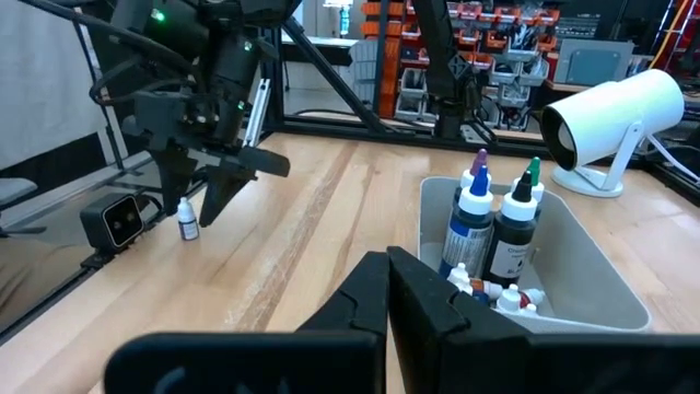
the white cylinder @ [586, 120] width, estimated ... 8.6 centimeters
true length of the bottle @ [514, 222] ... 10.6 centimeters
measured depth of the white cylinder @ [586, 120] ... 49.8 centimeters
